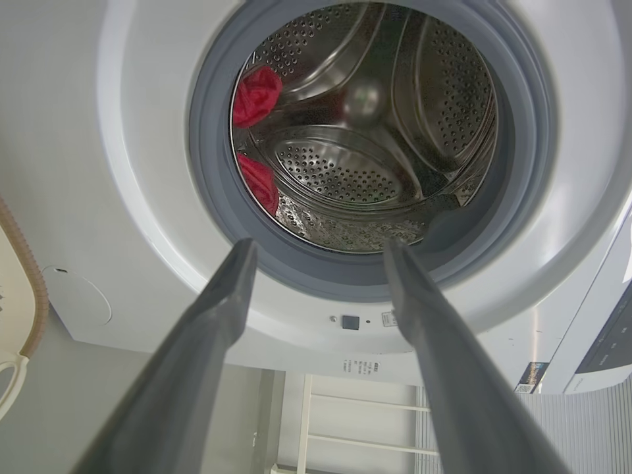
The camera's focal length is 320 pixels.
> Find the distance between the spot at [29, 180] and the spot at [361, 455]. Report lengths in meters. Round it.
2.30 m.
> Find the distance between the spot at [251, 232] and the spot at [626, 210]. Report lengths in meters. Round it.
0.37 m.
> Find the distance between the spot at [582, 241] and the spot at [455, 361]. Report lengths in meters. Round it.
0.33 m.
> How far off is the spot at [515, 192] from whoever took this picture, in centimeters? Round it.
30 cm.
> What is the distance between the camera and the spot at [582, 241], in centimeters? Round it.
31 cm.
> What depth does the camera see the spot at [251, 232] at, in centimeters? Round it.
38 cm.
